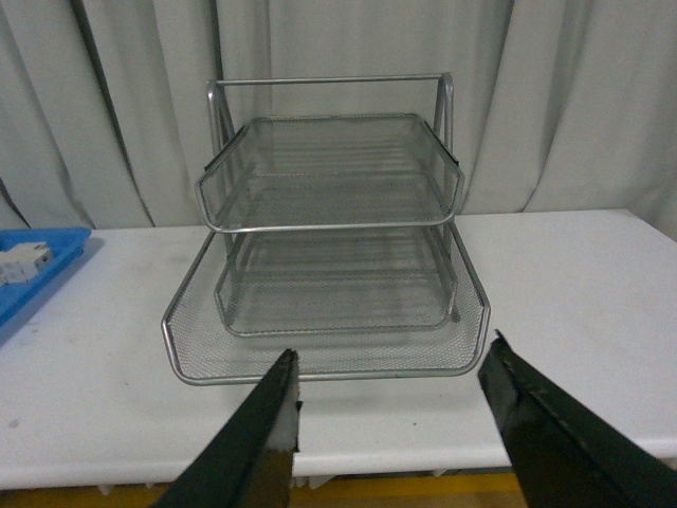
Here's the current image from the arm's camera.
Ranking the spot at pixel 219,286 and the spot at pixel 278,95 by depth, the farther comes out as the spot at pixel 278,95.
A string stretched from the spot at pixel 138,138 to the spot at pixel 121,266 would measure 20 cm.
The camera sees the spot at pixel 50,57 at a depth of 58 cm.
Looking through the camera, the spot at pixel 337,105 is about 64 cm away.
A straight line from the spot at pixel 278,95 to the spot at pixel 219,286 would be 33 cm long.
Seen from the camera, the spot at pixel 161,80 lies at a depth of 61 cm.
